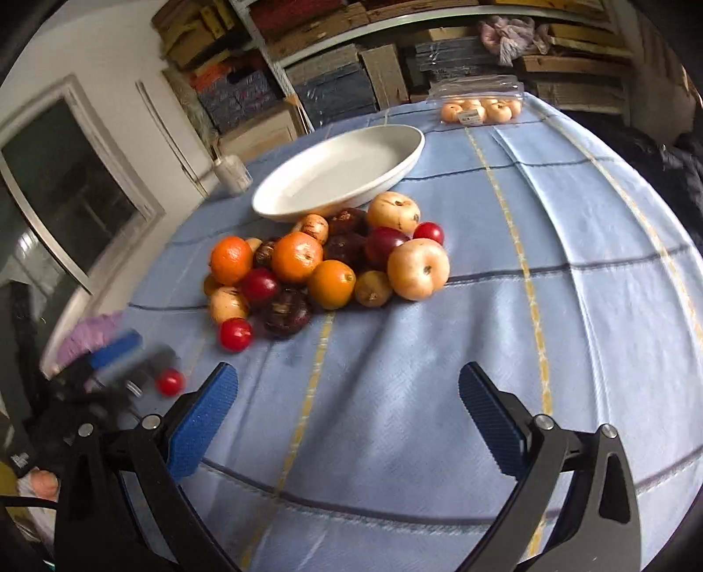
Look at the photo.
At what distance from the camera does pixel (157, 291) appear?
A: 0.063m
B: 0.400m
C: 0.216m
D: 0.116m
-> B
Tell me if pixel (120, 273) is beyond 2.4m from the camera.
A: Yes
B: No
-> B
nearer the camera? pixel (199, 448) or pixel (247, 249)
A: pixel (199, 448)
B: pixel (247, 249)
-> A
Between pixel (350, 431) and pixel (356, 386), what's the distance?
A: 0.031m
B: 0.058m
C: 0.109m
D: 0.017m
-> A
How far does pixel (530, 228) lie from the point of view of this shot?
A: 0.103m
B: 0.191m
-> B
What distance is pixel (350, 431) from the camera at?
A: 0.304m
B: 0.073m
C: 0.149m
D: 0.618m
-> C
